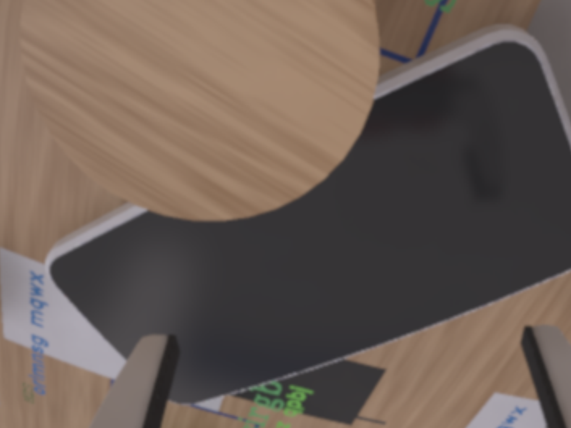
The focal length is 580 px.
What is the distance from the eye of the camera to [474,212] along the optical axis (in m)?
0.13

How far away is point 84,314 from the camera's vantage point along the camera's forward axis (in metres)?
0.16

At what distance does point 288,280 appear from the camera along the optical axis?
14.8 centimetres

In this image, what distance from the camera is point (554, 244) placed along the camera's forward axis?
0.13 metres

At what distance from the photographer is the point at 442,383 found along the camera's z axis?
17.7 centimetres

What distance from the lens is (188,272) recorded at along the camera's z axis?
5.91 inches

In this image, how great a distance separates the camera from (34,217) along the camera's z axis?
157 mm

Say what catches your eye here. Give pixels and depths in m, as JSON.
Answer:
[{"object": "cylinder", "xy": [203, 39], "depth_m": 0.073}, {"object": "phone", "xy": [363, 243], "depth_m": 0.139}]
